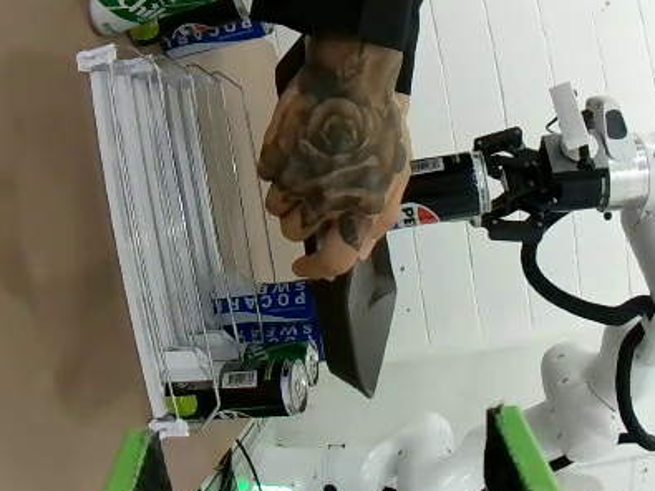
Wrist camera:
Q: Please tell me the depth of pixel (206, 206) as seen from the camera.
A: 74.5 cm
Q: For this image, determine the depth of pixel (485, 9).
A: 193.2 cm
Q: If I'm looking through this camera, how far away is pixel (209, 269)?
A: 73.0 cm
